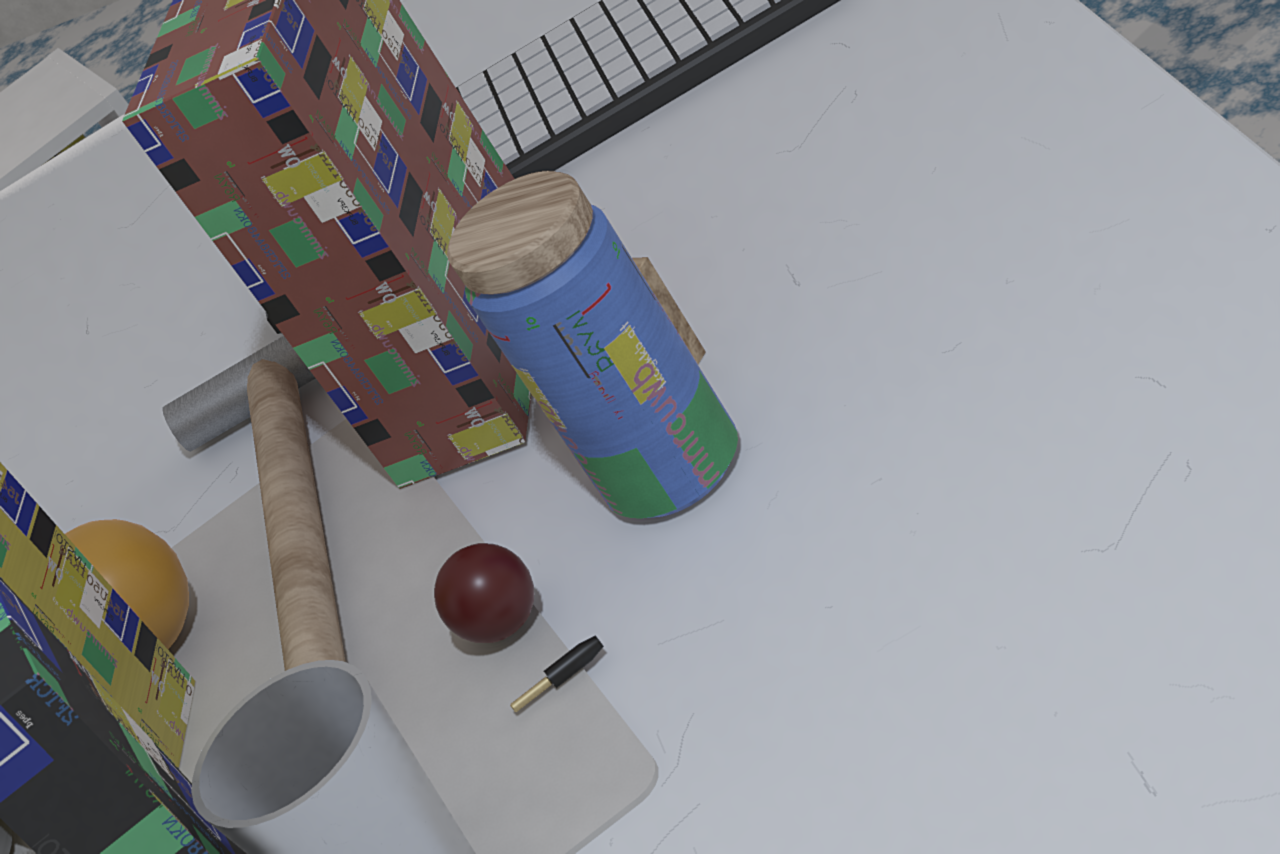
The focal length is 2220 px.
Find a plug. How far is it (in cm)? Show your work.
Position in the image: (562, 670)
Opposite edges: (512, 708), (599, 641)
Span in the image = √((599 - 512)² + (708 - 641)²) = 110 px
Physical span ≈ 4.2 cm
Depth = focal length × physical span / span in the image = 2220 × 4.2 / 110 = 84.8 cm
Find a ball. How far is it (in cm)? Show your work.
Position in the image: (484, 593)
Opposite edges: (434, 593), (533, 593)
Span in the image = 533 - 434 = 99 px
Physical span ≈ 3.9 cm
Depth = focal length × physical span / span in the image = 2220 × 3.9 / 99 = 87.5 cm
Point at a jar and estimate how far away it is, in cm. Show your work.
Position in the image: (593, 345)
Opposite edges: (491, 192), (700, 498)
Span in the image = √((700 - 491)² + (498 - 192)²) = 371 px
Physical span ≈ 14.8 cm
Depth = focal length × physical span / span in the image = 2220 × 14.8 / 371 = 88.6 cm
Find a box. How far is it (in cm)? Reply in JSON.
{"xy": [341, 208], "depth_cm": 90.9}
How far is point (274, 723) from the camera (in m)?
0.77
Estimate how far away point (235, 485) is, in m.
1.08
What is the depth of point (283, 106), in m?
0.88
